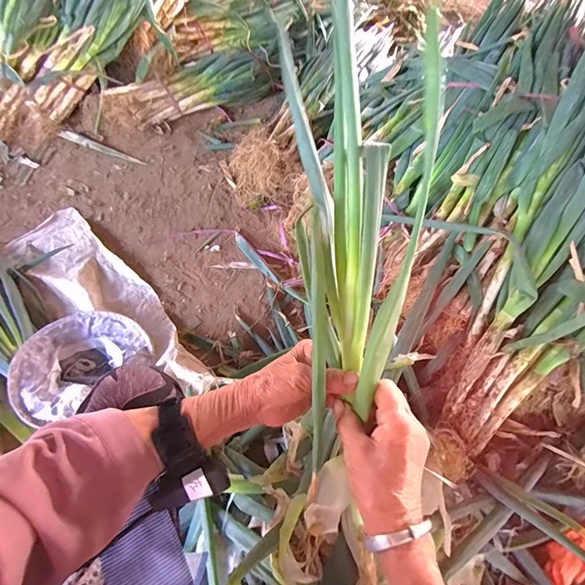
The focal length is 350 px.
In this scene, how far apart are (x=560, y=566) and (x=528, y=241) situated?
0.599 meters

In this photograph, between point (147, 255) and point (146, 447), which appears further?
point (147, 255)

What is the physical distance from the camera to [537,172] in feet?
2.365

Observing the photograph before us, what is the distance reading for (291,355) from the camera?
36.8 centimetres

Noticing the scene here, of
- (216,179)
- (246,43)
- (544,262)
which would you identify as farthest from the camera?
(246,43)

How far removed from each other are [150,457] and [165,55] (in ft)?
4.721

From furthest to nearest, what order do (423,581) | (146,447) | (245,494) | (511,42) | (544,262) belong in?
(511,42), (544,262), (245,494), (146,447), (423,581)

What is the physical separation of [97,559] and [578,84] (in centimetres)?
108.6

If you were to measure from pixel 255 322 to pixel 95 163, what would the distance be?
2.707 ft

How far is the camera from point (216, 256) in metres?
1.020

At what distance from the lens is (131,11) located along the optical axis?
45.67 inches

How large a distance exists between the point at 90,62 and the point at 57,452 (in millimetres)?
1377

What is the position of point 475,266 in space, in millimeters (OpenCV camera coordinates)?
(381, -54, 733)

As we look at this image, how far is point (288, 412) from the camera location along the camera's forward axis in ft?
1.188

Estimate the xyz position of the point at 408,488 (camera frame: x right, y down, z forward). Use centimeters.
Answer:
(9.1, 15.5, 27.8)

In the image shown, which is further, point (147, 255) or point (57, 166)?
point (57, 166)

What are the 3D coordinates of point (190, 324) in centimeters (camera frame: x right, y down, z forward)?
(-26.9, 8.3, 92.6)

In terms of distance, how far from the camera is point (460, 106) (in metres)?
0.878

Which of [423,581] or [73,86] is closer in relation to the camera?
[423,581]

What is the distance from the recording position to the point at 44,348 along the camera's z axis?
0.810 meters

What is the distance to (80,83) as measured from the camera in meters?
1.222

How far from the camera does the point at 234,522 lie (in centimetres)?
59.0

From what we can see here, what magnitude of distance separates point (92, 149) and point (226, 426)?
48.99 inches
